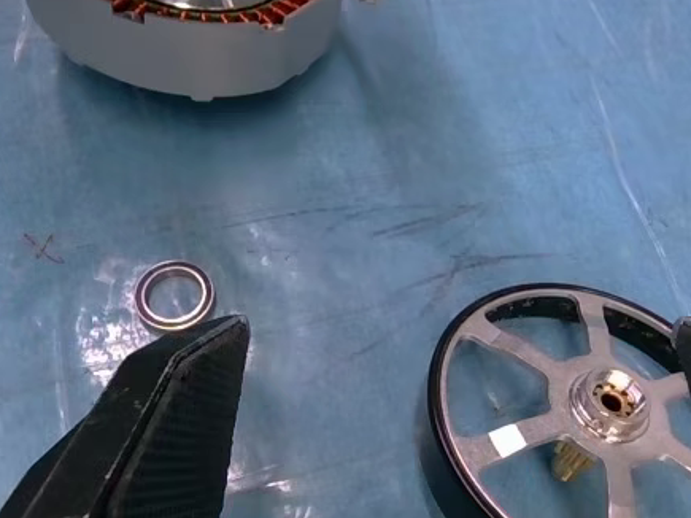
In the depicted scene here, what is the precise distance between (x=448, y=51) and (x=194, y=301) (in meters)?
0.129

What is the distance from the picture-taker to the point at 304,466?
0.152m

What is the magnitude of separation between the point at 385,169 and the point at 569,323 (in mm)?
73

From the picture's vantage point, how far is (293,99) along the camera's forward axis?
207 mm

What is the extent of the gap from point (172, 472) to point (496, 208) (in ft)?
0.482

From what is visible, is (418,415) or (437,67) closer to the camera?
(418,415)

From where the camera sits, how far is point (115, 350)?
161 mm

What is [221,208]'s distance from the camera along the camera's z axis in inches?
7.25

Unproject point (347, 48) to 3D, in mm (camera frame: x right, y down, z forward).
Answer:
(1, -73, 221)

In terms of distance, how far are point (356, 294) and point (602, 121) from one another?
4.55 inches

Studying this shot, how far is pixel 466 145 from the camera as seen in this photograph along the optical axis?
206mm

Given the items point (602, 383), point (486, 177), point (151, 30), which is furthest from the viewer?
point (486, 177)

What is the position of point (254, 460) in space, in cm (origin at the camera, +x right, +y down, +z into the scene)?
(-2.2, 4.9, 15.1)

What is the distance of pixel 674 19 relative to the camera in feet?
0.833

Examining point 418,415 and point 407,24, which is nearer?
point 418,415

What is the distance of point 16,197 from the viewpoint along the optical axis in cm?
17.9

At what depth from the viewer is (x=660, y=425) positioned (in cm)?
13.6
